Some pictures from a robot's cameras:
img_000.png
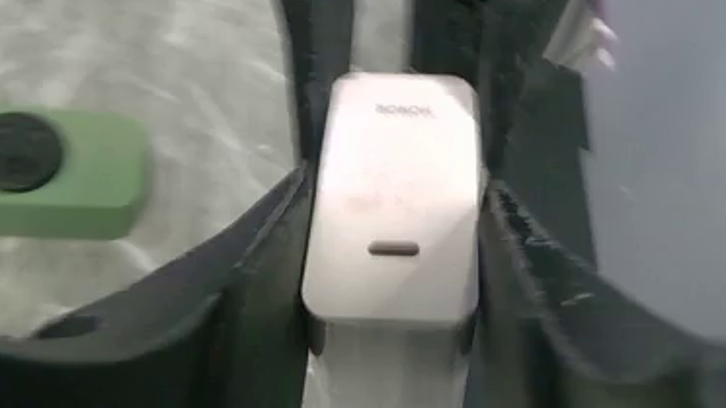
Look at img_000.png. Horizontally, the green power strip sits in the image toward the left.
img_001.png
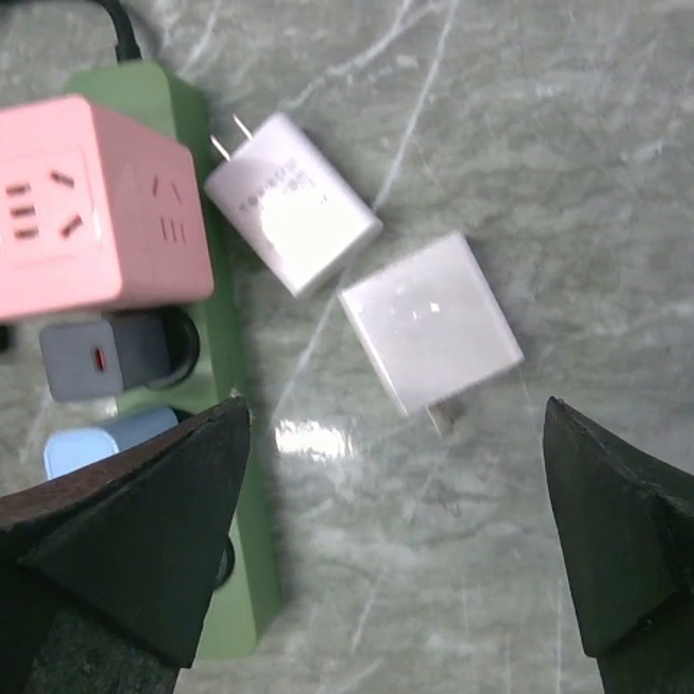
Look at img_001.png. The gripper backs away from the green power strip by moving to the right.
